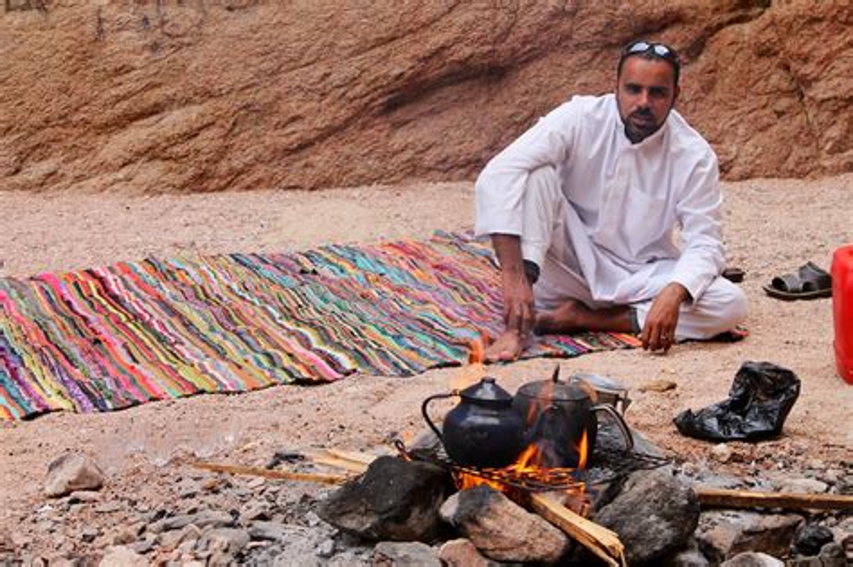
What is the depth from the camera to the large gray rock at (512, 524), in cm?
285.2
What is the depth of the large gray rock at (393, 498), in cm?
299.8
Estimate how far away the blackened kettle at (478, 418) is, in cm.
305.1
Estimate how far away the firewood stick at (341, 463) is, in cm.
337.3
